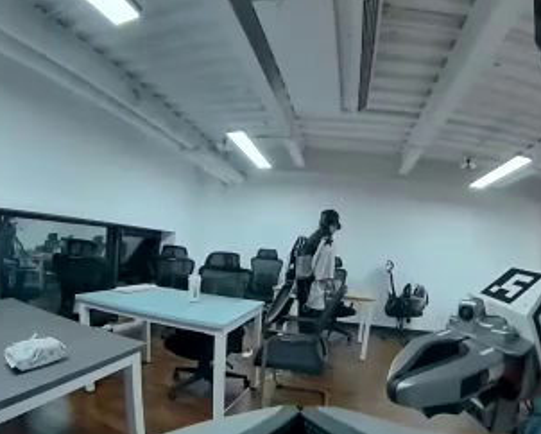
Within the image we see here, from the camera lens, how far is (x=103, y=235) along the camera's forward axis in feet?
10.065

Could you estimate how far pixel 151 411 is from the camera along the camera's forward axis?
4.769ft

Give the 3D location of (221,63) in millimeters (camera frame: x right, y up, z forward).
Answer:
(-480, 1499, 2563)

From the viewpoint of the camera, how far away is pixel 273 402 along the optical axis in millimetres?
1689

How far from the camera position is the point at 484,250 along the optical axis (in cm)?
347.3

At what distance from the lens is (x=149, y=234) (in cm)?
398.6

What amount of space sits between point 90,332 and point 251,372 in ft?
5.211

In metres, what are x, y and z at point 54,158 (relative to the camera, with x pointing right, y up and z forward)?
(-2.021, 0.635, 2.254)

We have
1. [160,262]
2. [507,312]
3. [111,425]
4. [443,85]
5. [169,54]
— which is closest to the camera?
[507,312]

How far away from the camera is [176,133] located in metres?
3.056

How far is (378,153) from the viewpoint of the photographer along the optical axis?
165.76 inches

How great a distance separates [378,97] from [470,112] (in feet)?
3.362

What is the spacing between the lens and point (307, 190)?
440.2 cm

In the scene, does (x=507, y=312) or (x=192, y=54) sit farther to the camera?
(x=192, y=54)

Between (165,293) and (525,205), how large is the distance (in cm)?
523.0

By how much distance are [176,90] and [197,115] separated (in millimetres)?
595

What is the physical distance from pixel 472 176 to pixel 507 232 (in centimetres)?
106.1

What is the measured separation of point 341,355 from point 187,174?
141.02 inches

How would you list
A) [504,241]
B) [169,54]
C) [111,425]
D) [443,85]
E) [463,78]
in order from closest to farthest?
1. [111,425]
2. [463,78]
3. [443,85]
4. [169,54]
5. [504,241]

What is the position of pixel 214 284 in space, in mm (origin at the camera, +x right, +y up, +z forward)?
(-475, -546, 2176)

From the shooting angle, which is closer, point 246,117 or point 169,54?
point 169,54

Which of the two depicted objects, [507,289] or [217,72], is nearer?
[507,289]

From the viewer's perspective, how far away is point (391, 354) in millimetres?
2824
